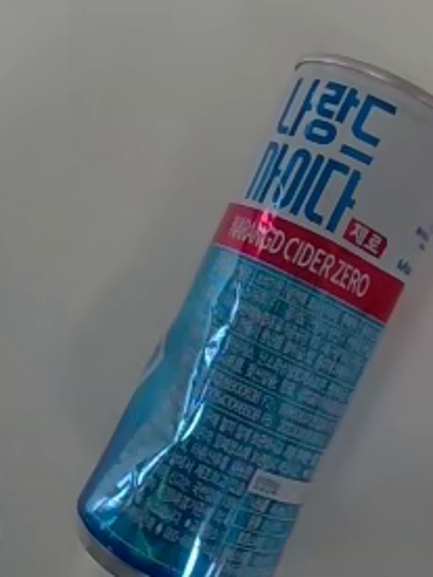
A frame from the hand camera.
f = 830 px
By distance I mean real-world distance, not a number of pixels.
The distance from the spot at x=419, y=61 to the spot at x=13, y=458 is 0.167 m.
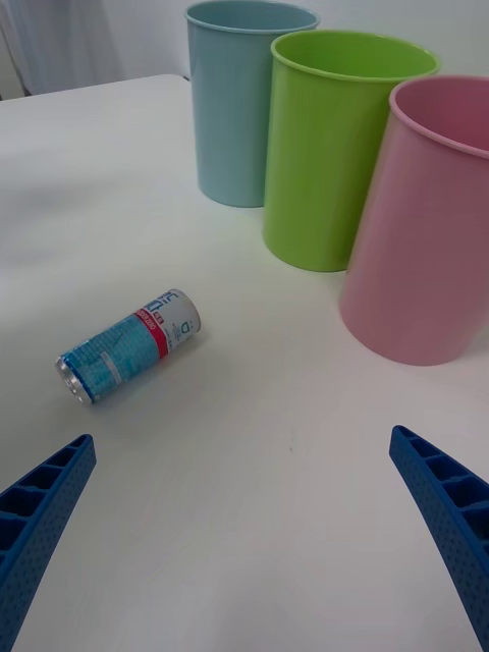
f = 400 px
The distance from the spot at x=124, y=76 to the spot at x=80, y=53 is 0.449 m.
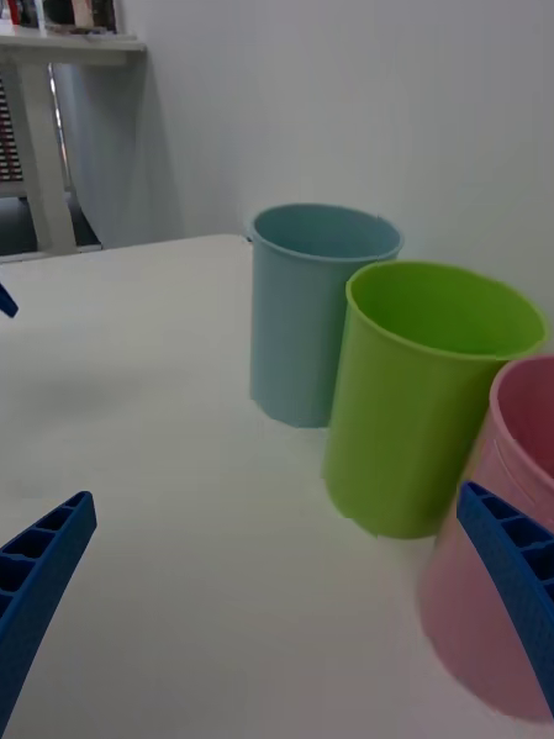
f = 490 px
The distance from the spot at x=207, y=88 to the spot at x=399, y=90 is 0.625 m.
